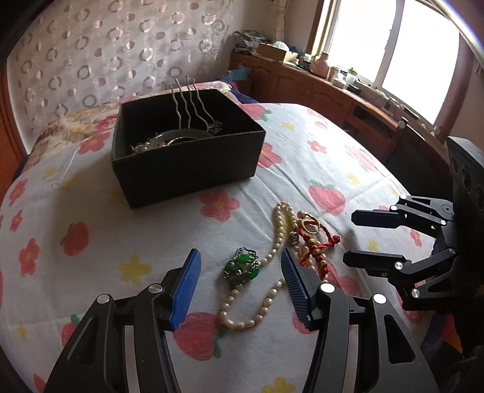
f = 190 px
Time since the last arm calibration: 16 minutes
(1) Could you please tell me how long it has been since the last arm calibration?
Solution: 16 minutes
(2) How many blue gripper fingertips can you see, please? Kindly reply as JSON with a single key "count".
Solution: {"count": 2}
(3) narrower than 7 cm, the green pendant located at (242, 266)?
Solution: yes
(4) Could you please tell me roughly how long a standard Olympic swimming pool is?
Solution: A standard Olympic swimming pool is 50 metres long.
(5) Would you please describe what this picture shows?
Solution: A black box holding a wavy-pronged metal piece sits on a floral tablecloth near a strand of pale beads, a green-stoned piece and something red, with black gripper parts reaching in from the edges.
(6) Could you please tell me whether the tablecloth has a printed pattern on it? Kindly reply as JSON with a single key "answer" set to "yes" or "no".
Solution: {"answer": "yes"}
